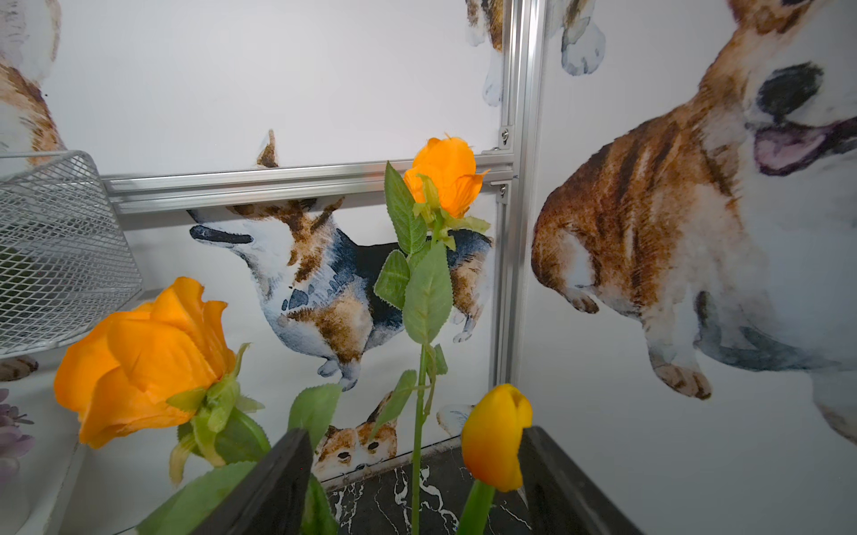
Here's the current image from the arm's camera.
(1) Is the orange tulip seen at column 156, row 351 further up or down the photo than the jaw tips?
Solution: In the photo, the orange tulip seen at column 156, row 351 appears further up.
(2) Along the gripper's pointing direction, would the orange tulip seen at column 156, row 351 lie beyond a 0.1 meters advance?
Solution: no
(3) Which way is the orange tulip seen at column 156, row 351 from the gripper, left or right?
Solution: Left, no doubt.
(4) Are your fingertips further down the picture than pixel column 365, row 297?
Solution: Yes.
